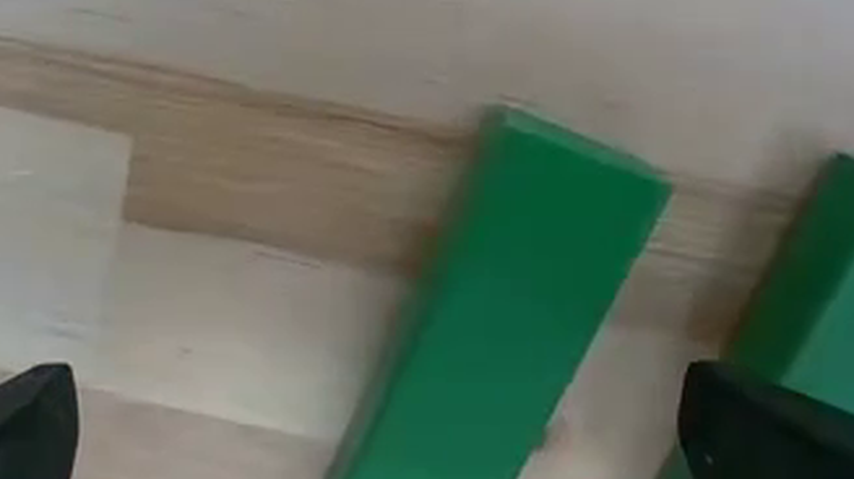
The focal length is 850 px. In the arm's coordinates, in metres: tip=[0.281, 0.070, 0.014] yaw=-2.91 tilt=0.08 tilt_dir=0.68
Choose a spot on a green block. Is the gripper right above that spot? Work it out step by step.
Green block: at (485, 350)
Going straight down, the gripper lands at: (398, 348)
Gap right in the picture: about 0.012 m
Gap up in the picture: about 0.000 m
Picture right, in the arm's axes = (cos(yaw), sin(yaw)) = (cos(-2.91), sin(-2.91)) = (-0.973, -0.230)
Picture up, in the arm's axes = (-sin(yaw), cos(yaw)) = (0.230, -0.973)
Move = gap right * picture right + gap up * picture up = 0.012 * (-0.973, -0.230) + 0.000 * (0.230, -0.973) = (-0.012, -0.003) m
New position = tip + move = (0.281, 0.070) + (-0.012, -0.003) = (0.269, 0.067) m
Length of the move = sqrt((-0.012)^2 + (-0.003)^2) = 0.012 m
Lined up (within 0.02 m)? 0.012 < 0.02, so yes
